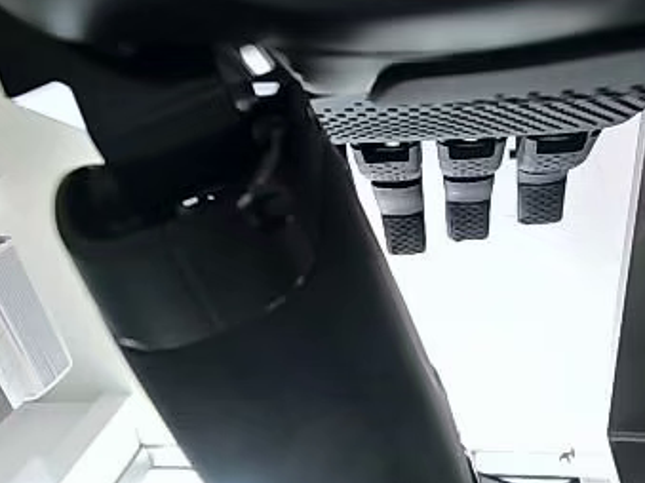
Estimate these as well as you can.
Where along the depth axis is pixel (250,436), counting from the camera (centimetres)? Leave out the unit.
6.5
Distance, pixel (250,436) to pixel (596,94) (centimetres)? Leave out the unit.
5.7
i need the depth for pixel (596,94)
Report lengths in centimetres. Leave out the unit.
6.7
Find the distance between pixel (166,16) and the camera. Report lengths in centimetres. Leave out the unit.
5.3
From this vantage point, how far off is pixel (394,219) (centimetres)? Leave out the unit.
16.6
what is distance of pixel (212,88) to the camera
Report lengths in centimetres. Leave out the unit.
5.6
